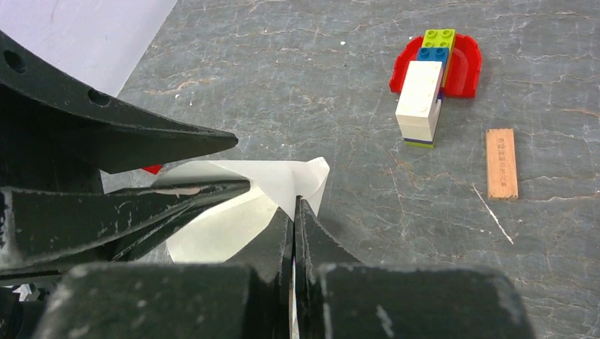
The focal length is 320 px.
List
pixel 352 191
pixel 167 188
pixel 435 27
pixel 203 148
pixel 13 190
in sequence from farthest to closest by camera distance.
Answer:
pixel 435 27 > pixel 352 191 > pixel 203 148 > pixel 167 188 > pixel 13 190

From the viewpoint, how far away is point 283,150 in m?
0.459

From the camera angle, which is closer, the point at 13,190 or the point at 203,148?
the point at 13,190

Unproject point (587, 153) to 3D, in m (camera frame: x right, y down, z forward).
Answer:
(0.277, -0.015, 0.309)

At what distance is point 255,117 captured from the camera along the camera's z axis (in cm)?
50.3

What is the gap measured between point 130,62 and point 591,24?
2.640ft

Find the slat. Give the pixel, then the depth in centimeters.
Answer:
(501, 163), 32.4 centimeters

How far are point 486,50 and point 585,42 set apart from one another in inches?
3.58

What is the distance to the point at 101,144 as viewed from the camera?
0.146 m

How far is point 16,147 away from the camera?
11.4 centimetres

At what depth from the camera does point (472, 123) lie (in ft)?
1.193

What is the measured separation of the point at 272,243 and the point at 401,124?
282mm

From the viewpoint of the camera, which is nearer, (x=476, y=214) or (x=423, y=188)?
(x=476, y=214)

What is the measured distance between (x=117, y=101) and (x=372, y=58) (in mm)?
380

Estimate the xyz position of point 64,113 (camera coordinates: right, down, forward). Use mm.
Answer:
(-87, -21, 117)

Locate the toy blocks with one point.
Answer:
(431, 79)

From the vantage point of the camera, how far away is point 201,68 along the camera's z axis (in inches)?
23.73

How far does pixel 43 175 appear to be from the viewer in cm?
12.5

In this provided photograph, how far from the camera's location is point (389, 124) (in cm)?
40.6
